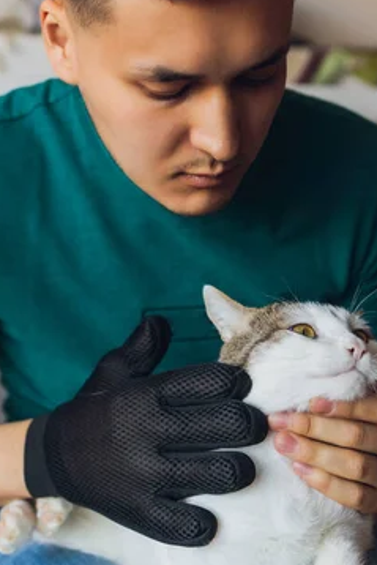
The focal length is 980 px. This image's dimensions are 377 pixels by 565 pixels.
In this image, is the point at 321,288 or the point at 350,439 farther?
the point at 321,288

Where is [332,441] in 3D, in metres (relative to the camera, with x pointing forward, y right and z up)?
(0.83, 0.12, -0.13)

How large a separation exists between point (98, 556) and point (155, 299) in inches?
10.0

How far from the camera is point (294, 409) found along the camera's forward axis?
83 cm

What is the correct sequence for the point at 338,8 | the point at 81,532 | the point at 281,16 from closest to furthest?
the point at 281,16, the point at 81,532, the point at 338,8

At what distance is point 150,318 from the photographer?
2.77 feet

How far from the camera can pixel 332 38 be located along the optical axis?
3.37 m

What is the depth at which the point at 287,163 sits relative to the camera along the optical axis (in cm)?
104

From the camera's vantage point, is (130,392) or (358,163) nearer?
(130,392)

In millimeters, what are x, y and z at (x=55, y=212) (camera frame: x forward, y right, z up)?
(988, -134, 71)

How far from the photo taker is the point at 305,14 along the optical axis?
10.9 ft

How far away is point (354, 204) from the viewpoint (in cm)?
105

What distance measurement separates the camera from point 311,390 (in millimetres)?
824

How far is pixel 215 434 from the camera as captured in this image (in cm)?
79

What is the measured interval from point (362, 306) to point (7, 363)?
0.39m

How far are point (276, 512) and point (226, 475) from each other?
7 cm

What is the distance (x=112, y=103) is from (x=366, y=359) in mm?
304

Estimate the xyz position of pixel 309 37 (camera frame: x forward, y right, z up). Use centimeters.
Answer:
(333, 41, 84)

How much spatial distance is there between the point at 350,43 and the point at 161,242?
2626 millimetres

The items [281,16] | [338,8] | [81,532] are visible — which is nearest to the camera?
[281,16]

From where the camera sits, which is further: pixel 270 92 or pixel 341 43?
pixel 341 43

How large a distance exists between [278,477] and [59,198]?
1.19ft

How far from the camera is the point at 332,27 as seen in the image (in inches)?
133
